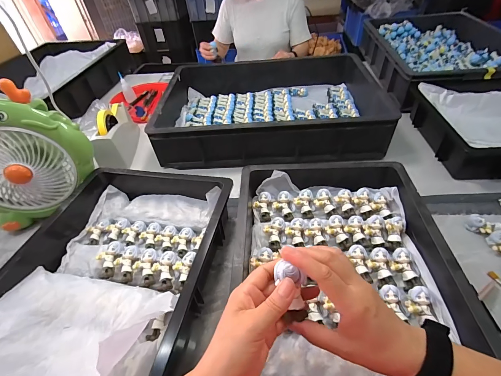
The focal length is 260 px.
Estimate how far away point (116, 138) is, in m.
0.706
